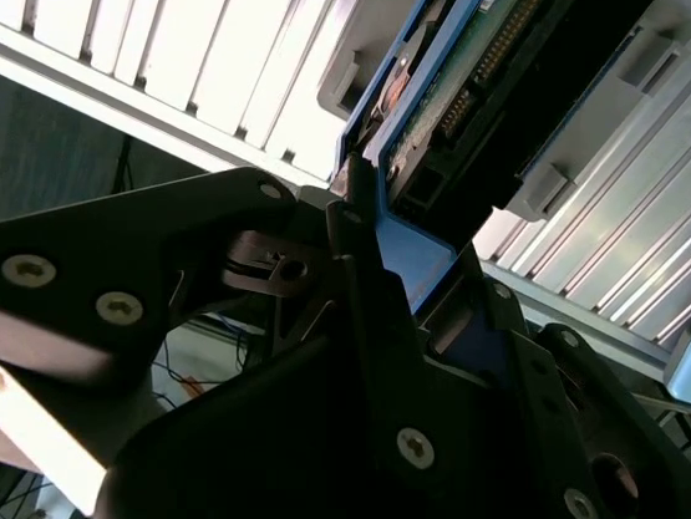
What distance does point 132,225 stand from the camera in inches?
3.32

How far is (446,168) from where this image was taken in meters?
0.13

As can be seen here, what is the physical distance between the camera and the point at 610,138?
1.206 ft

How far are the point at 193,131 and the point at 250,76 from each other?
0.209 feet

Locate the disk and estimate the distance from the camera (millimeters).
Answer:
(503, 46), 112 millimeters

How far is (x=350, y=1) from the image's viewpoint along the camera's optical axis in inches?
12.84

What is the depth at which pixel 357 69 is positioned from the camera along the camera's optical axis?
335 mm

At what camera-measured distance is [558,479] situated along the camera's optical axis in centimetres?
7.1

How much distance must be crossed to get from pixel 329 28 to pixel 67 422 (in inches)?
12.86

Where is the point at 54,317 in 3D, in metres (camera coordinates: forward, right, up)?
(0.065, -0.038, -0.008)

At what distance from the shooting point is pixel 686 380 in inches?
17.48

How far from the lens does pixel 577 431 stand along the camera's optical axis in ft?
0.27

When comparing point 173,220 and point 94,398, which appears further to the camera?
point 173,220

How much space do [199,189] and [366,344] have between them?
0.154 ft

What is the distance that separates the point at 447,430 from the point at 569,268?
406mm

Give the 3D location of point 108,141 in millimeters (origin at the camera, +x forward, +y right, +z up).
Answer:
(1250, -595, 298)

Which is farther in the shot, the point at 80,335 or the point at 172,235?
the point at 172,235

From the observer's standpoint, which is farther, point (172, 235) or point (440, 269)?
point (440, 269)
